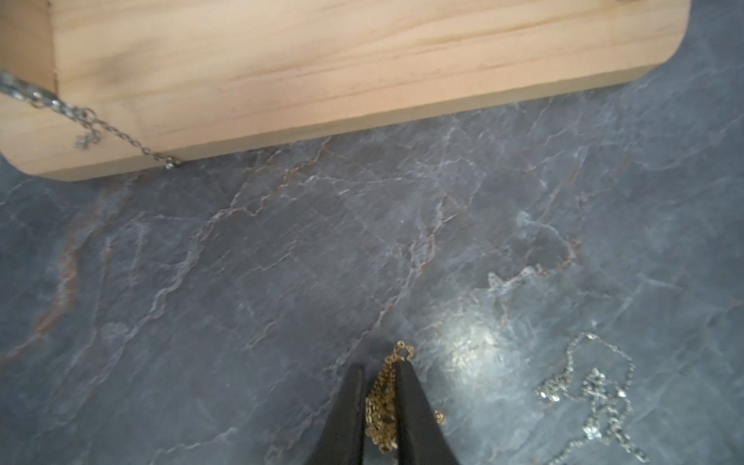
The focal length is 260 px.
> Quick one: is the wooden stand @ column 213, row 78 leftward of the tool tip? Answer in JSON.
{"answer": true}
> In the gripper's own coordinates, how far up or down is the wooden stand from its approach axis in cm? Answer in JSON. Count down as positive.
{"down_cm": -9.1}
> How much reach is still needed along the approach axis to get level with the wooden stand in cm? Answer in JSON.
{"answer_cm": 4.1}
